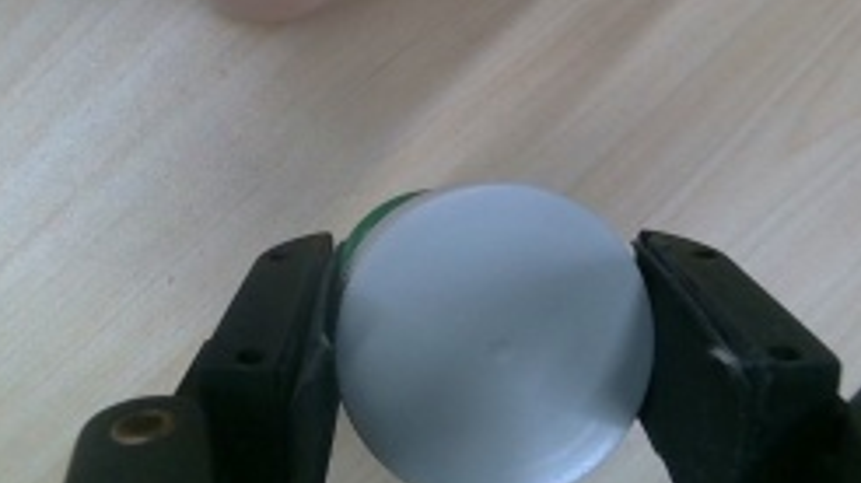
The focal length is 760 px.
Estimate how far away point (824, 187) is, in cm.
22.1
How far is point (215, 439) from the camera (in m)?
0.07
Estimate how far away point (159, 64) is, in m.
0.19
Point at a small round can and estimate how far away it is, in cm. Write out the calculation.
Position in the image: (488, 341)
Opposite edges: (334, 344), (652, 344)
Size in the image = 652 − 334 = 318 px
Physical size ≈ 3.6 cm
Distance = focal length × physical size / size in the image = 760 × 3.6 / 318 = 8.6 cm
